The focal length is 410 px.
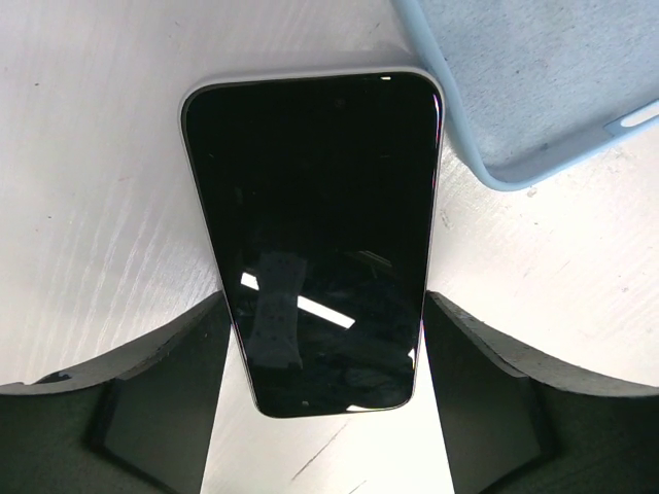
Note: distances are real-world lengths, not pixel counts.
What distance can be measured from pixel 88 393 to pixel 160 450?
32 millimetres

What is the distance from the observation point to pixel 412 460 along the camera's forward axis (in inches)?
8.91

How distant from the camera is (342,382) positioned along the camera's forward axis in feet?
0.538

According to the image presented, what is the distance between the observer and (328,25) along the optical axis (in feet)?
0.333

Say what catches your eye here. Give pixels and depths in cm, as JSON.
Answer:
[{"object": "black-screened phone", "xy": [314, 227], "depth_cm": 12.4}, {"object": "empty light blue phone case", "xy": [535, 83], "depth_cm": 10.7}]

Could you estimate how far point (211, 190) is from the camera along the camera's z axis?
0.115 meters

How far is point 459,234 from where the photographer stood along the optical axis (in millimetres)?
142

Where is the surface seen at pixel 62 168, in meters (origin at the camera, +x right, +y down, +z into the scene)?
(-0.079, -0.025, 0.117)

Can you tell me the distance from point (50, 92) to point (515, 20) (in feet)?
0.396

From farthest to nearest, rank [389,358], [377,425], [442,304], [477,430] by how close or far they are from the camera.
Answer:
[377,425] → [389,358] → [442,304] → [477,430]

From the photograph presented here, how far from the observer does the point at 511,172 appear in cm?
12.0

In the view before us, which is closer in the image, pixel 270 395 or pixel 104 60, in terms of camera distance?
pixel 104 60

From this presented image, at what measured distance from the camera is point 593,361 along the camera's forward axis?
18.9 centimetres

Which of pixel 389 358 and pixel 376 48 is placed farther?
pixel 389 358

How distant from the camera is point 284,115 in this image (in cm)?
10.4

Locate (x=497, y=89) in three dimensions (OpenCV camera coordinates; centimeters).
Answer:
(4.5, -4.4, 10.7)

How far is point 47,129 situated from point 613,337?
0.749ft

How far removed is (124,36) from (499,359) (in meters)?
0.117
